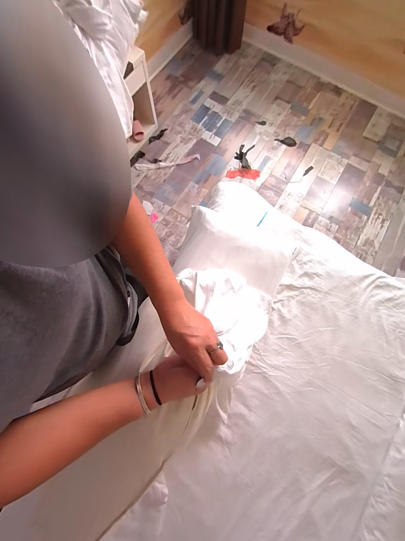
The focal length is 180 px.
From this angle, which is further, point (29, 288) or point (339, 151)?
point (339, 151)

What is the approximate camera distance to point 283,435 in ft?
2.201

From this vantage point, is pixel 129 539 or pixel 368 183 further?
pixel 368 183

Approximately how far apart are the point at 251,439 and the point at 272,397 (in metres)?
0.159

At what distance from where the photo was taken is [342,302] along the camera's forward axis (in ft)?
2.550

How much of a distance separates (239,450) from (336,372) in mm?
469

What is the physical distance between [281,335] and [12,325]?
801 millimetres

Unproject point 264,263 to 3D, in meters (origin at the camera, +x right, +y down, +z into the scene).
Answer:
(0.214, -0.025, 0.635)

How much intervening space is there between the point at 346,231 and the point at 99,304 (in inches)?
68.10

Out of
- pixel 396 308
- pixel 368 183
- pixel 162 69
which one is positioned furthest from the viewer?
pixel 162 69

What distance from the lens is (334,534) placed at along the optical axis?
612 millimetres

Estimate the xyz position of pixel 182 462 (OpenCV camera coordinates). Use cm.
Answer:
(-7.2, 67.6, 65.0)

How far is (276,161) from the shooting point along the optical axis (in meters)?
1.570

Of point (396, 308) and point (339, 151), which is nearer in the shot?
point (396, 308)

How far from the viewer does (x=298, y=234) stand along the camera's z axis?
32.89 inches

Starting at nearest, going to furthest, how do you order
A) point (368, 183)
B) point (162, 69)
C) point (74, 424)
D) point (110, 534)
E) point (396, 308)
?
point (74, 424), point (110, 534), point (396, 308), point (368, 183), point (162, 69)

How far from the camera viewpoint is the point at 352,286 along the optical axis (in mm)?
790

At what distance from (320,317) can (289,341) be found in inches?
6.54

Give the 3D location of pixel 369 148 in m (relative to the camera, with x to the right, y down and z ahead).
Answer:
(1.414, -1.032, 1.558)

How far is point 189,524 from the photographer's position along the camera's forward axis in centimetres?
60.2

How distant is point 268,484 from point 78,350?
2.761ft

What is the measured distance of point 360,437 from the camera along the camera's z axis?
0.669 m

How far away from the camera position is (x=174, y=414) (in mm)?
360
